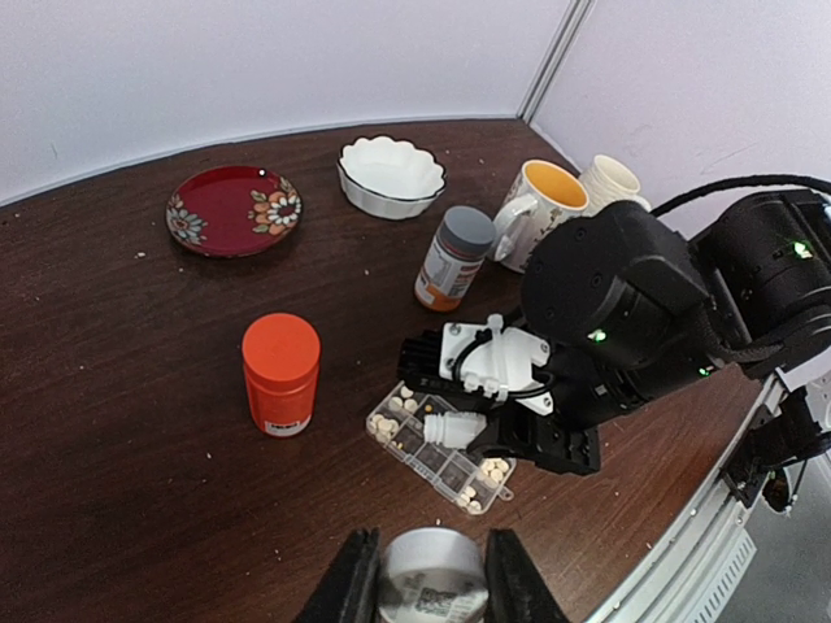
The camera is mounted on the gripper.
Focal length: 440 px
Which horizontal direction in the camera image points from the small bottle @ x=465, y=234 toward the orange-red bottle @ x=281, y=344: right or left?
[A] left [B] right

A

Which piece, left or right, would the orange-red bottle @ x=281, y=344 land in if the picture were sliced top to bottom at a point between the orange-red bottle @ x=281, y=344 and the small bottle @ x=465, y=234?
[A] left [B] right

A

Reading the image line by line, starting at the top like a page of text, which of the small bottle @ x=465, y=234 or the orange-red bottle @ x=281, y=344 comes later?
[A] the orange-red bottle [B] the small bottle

A

